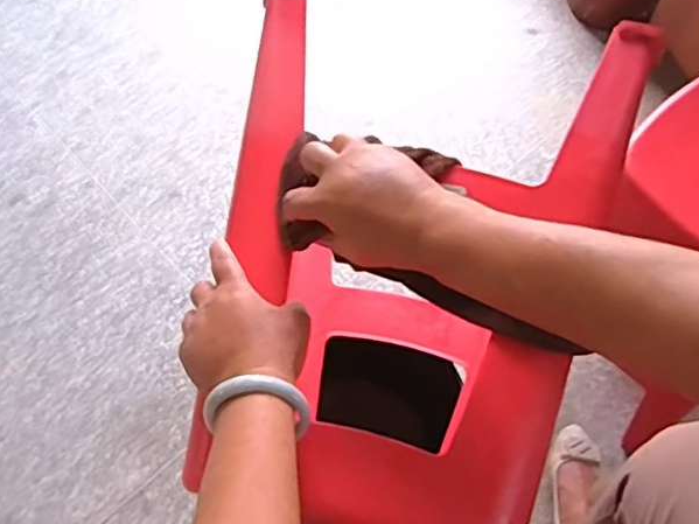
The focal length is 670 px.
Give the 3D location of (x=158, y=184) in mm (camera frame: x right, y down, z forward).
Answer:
(-398, -160, 1397)

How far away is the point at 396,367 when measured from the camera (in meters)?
1.034

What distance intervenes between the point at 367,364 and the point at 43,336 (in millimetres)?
621

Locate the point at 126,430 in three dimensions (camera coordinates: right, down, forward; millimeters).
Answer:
(-389, 293, 1163)

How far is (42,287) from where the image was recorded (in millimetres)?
1280

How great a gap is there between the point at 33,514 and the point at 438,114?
107.2 cm

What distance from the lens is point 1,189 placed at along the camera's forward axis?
1.394 meters

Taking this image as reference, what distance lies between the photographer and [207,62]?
5.111 ft

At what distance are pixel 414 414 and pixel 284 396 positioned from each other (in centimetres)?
60.3

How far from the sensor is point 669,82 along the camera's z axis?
1447mm

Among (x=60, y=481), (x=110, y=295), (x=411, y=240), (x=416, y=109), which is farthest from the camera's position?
(x=416, y=109)

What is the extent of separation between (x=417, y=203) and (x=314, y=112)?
39.59 inches

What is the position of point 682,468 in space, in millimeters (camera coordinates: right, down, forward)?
(311, 194, 632)

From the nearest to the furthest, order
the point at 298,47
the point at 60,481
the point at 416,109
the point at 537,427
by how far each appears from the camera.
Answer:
the point at 537,427 < the point at 298,47 < the point at 60,481 < the point at 416,109

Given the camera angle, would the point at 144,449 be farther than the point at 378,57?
No

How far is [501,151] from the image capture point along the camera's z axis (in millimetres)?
1397

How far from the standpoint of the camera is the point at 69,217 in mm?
1358

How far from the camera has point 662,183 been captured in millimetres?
869

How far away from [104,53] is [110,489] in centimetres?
97.4

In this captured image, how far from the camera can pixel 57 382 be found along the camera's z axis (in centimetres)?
119.2

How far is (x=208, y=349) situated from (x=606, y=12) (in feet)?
4.526

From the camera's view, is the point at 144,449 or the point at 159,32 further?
the point at 159,32
